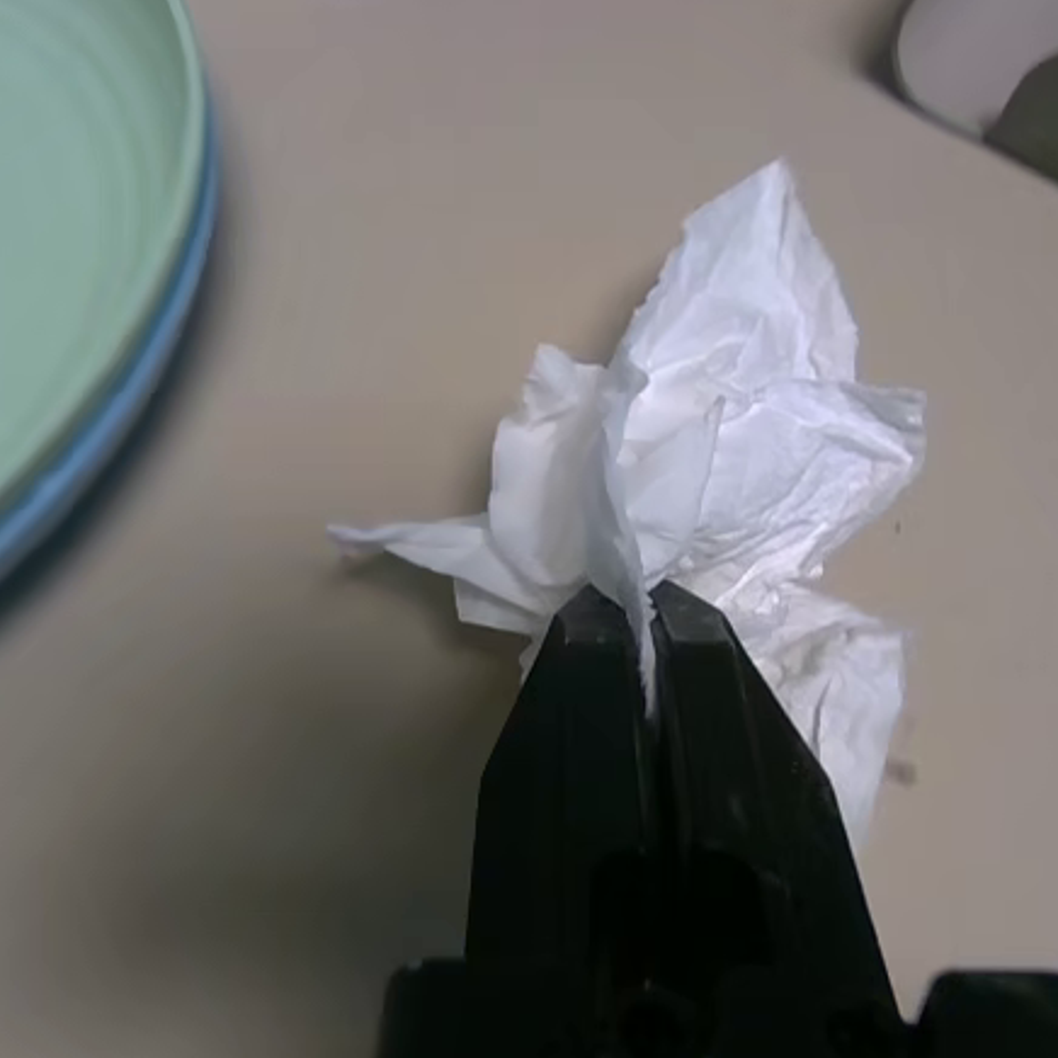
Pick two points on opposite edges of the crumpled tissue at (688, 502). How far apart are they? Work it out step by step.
True size ≈ 7.1 cm
Endpoints: (553, 347), (889, 734)
Size in the image = √((889 − 553)² + (734 − 347)²) = 513 px
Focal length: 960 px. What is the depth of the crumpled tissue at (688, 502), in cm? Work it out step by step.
Depth = focal length × true size / size in the image = 960 × 7.1 / 513 = 13.3 cm
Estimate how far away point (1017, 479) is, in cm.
16.1
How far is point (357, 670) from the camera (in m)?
0.142
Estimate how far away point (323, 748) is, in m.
0.136
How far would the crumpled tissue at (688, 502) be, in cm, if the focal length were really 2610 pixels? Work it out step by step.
Depth = focal length × true size / size in the image = 2610 × 7.1 / 513 = 36.1 cm
